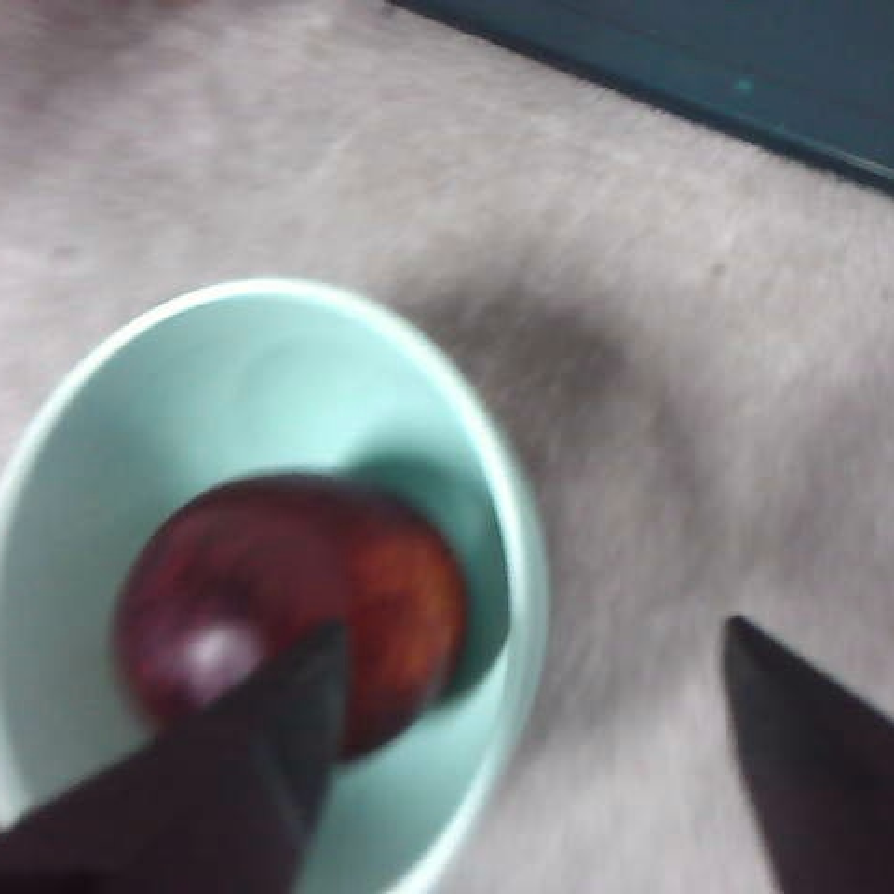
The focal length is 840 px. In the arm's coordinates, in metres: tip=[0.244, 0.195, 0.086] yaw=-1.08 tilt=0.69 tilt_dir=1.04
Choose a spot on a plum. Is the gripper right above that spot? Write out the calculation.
Plum: pixel (284, 604)
Where the gripper would land: (648, 637)
Offset right in the picture ≈ -0.049 m
Offset up in the picture ≈ 0.007 m
Picture right, in the arm's axes = (cos(yaw), sin(yaw)) = (cos(-1.08), sin(-1.08)) = (0.471, -0.882)
Picture up, in the arm's axes = (-sin(yaw), cos(yaw)) = (0.882, 0.471)
Move = offset right × picture right + offset up × picture up = -0.049 × (0.471, -0.882) + 0.007 × (0.882, 0.471) = (-0.017, 0.047) m
Goal = tip + move = (0.244, 0.195) + (-0.017, 0.047) = (0.227, 0.242) m
Length of the move = √((-0.017)² + 0.047²) = 0.050 m
Lined up (within 0.02 m)? 0.050 ≥ 0.02, so no
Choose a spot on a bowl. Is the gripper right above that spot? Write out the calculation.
Bowl: pixel (520, 541)
Where the gripper would land: (648, 637)
Offset right in the picture ≈ -0.008 m
Offset up in the picture ≈ 0.017 m
Picture right, in the arm's axes = (cos(yaw), sin(yaw)) = (cos(-1.08), sin(-1.08)) = (0.471, -0.882)
Picture up, in the arm's axes = (-sin(yaw), cos(yaw)) = (0.882, 0.471)
Move = offset right × picture right + offset up × picture up = -0.008 × (0.471, -0.882) + 0.017 × (0.882, 0.471) = (0.011, 0.015) m
Goal = tip + move = (0.244, 0.195) + (0.011, 0.015) = (0.255, 0.210) m
Length of the move = √(0.011² + 0.015²) = 0.019 m
Lined up (within 0.02 m)? 0.019 < 0.02, so yes
